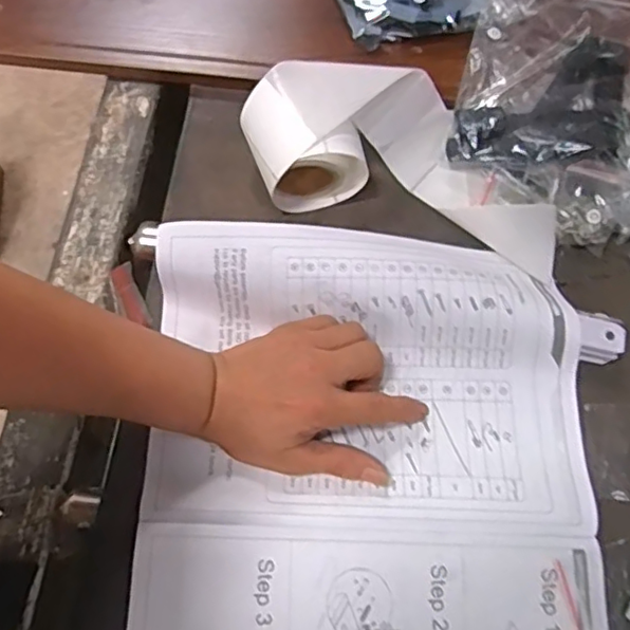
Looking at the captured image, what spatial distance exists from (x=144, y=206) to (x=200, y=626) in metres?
0.293

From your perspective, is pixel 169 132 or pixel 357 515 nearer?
pixel 357 515

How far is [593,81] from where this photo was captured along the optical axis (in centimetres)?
47.9

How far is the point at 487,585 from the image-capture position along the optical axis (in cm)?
39.5

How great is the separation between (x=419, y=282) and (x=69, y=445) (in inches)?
10.17

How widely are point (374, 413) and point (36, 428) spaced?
8.86 inches

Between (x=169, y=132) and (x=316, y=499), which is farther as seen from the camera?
(x=169, y=132)

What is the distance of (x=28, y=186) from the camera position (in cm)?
147.0

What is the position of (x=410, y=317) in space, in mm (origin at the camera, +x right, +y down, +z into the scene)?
(64, 1, 430)

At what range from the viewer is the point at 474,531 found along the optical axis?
15.85 inches

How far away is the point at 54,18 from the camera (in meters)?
0.508

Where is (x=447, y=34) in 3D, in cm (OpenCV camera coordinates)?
(10.9, -23.0, 51.0)

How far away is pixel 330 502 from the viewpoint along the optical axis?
405 millimetres

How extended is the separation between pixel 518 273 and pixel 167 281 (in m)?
0.248

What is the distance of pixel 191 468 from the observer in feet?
1.353

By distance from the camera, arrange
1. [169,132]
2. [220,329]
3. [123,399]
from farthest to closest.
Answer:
[169,132] → [220,329] → [123,399]

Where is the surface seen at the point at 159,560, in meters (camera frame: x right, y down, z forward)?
(-0.095, 0.149, 0.388)

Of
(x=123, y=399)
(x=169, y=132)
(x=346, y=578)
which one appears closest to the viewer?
(x=123, y=399)

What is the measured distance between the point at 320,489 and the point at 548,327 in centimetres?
18.5

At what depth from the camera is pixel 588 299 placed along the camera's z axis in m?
0.465

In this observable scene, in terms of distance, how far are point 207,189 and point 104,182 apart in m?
0.083

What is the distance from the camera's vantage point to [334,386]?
15.45 inches
